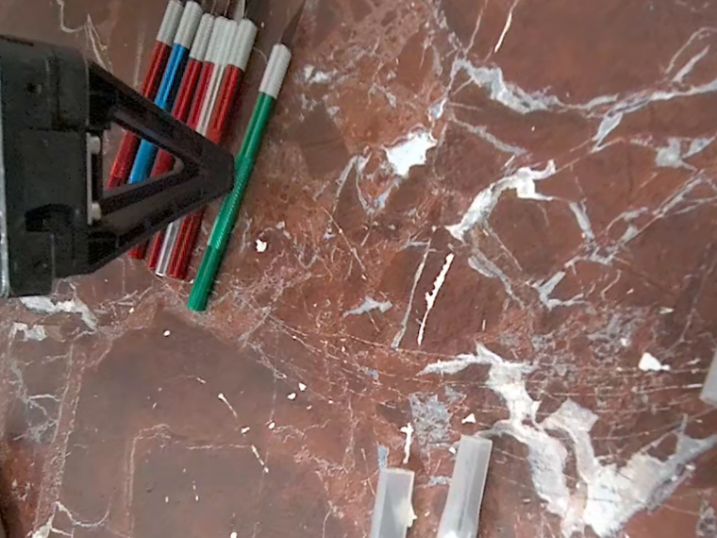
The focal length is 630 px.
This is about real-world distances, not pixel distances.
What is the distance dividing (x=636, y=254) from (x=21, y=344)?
1.117 ft

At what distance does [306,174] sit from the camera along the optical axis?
0.925 feet

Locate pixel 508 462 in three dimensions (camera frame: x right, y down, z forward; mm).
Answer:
(48, 58, 194)

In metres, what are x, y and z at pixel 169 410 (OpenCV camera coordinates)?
(-0.084, 0.061, 0.299)

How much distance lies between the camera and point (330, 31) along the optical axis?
0.960ft

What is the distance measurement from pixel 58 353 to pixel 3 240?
178mm

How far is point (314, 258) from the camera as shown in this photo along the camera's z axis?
0.267 metres

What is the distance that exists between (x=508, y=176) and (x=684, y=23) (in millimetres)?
69

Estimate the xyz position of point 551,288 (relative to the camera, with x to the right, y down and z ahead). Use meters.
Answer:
(0.063, 0.006, 0.201)

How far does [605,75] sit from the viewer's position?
208 mm

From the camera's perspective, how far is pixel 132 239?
254mm

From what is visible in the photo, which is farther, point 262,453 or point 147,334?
point 147,334

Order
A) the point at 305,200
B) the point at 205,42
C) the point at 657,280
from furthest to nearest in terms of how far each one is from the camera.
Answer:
the point at 205,42 > the point at 305,200 > the point at 657,280

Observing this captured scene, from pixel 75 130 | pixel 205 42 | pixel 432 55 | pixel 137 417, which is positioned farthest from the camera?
pixel 205 42

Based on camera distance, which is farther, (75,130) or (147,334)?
(147,334)

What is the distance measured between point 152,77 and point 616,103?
0.241 m

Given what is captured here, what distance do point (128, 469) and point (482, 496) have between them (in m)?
0.183

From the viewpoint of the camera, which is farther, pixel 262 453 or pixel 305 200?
pixel 305 200

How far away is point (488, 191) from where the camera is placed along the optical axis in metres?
0.224

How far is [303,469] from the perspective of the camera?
0.801ft

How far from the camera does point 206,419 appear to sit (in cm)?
28.2

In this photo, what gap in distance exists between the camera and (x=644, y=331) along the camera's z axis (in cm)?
17.9

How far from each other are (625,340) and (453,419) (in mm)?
63
